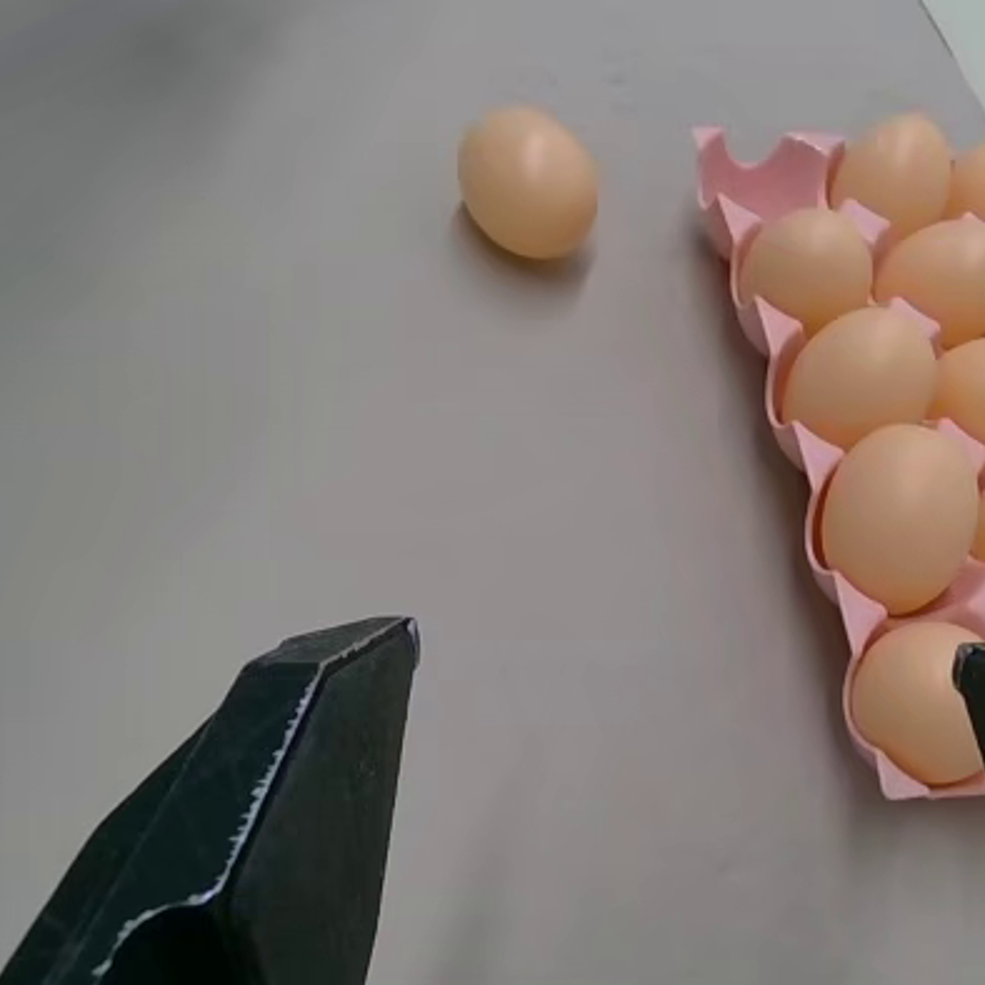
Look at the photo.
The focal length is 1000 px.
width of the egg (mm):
40
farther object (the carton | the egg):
carton
